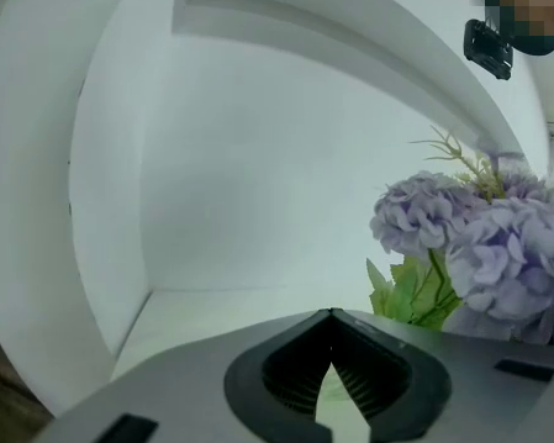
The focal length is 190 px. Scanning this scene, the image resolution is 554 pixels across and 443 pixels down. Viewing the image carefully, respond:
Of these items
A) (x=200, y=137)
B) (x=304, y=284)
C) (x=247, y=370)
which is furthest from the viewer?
(x=304, y=284)

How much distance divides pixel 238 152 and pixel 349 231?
33.3 cm

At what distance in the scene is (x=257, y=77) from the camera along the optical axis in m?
0.34

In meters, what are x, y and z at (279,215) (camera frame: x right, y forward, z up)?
(0.005, 0.421, 0.014)

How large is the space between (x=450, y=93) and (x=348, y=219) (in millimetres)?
637

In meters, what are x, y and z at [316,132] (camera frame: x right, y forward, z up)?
(0.083, 0.396, 0.205)

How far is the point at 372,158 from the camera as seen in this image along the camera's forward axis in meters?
0.44

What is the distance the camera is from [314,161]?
1.346 ft

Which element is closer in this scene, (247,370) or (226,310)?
(247,370)

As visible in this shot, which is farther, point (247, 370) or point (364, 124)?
point (364, 124)

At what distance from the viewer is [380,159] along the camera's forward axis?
17.40 inches

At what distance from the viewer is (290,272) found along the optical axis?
456 mm

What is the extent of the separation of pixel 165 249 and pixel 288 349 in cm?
40.0

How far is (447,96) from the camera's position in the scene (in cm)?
42.7

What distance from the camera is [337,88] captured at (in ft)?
1.24

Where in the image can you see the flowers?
(496,241)

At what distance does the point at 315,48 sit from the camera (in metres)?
0.34

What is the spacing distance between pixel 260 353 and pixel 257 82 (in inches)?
17.60
